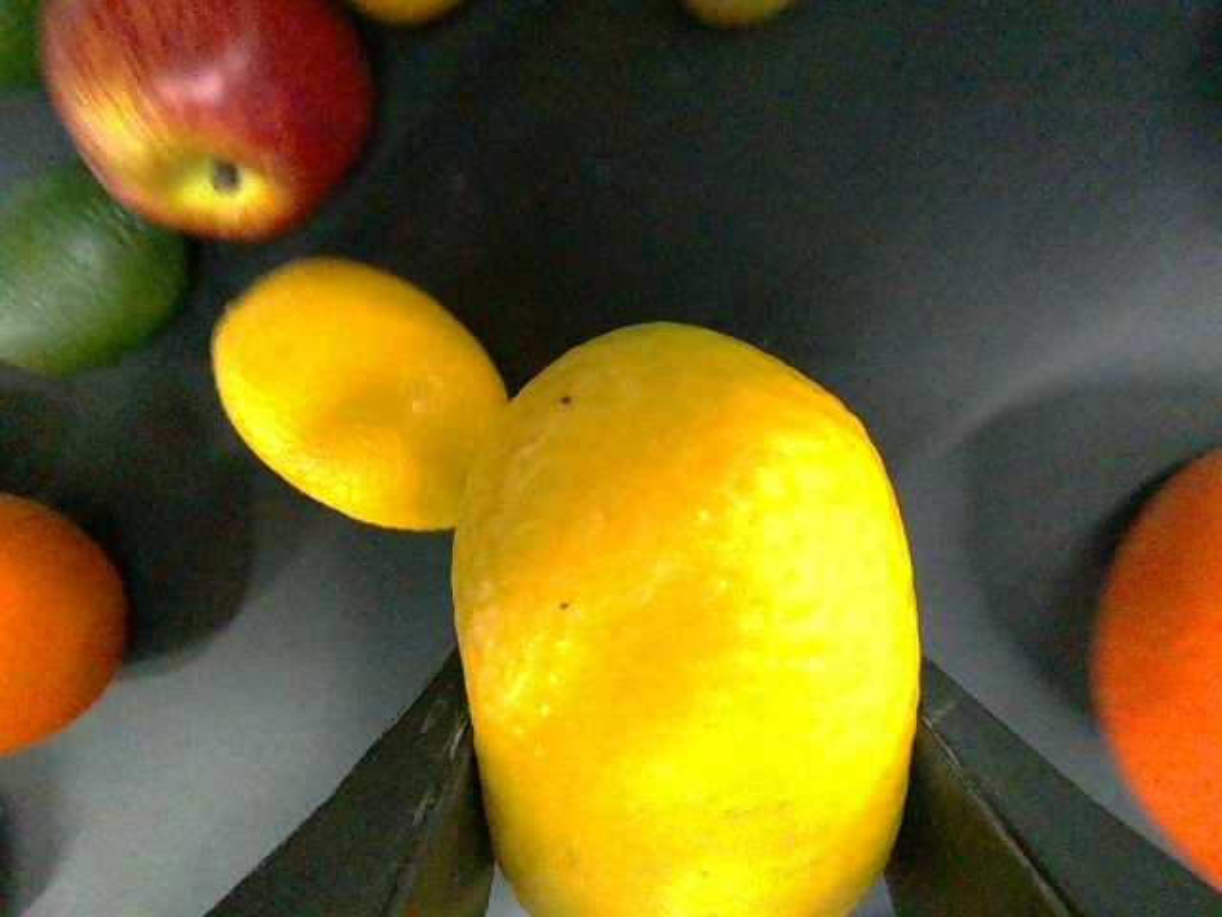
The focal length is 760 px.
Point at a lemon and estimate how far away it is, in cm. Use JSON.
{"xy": [688, 631], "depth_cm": 6.8}
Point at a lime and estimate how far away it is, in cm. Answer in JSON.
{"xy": [79, 268], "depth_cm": 22.5}
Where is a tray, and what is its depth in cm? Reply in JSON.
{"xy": [764, 172], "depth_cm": 20.6}
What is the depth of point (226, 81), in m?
0.18
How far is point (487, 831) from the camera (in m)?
0.08
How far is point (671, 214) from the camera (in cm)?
21.5
